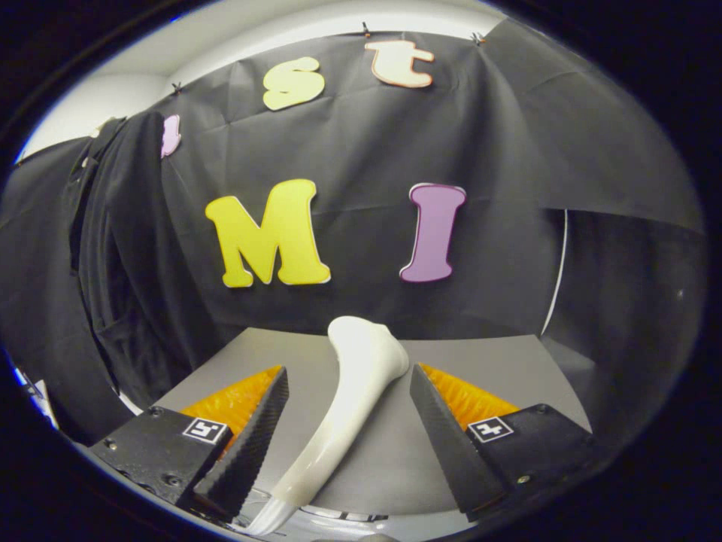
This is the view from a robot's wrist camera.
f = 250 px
Taking depth into account, what's the distance between the surface at (371, 171) and the grey tabletop at (504, 361)? A rough figure will do. -> roughly 53 cm
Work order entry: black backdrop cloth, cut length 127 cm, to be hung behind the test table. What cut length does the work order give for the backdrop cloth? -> The work order gives a cut length of 127 cm.
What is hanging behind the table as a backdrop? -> Dark black fabric is hanging behind the table.
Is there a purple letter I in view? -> Yes, there is.
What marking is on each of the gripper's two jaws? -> Each jaw has a small square black-and-white marker on it.
